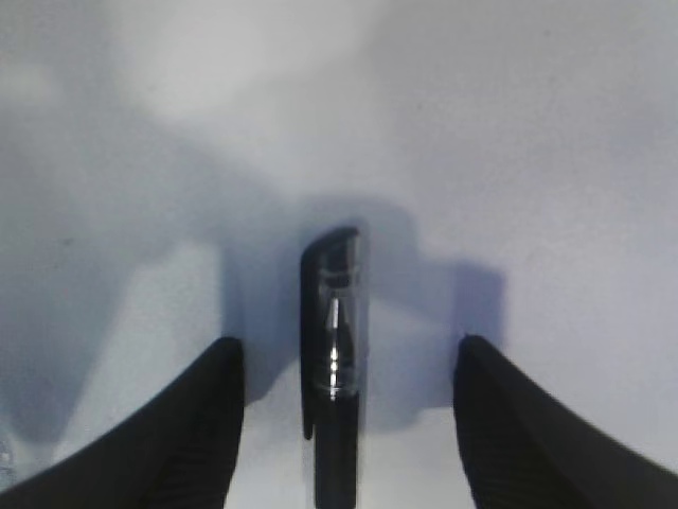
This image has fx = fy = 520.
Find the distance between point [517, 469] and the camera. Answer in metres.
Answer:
0.083 m.
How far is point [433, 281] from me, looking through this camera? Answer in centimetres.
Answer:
11.4 cm.
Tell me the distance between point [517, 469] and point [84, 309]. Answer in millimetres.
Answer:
90 mm.
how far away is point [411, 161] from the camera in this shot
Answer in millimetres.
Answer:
106 mm.
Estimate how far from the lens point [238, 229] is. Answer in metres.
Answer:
0.108 m.
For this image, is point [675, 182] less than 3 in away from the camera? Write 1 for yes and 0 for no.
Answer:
0
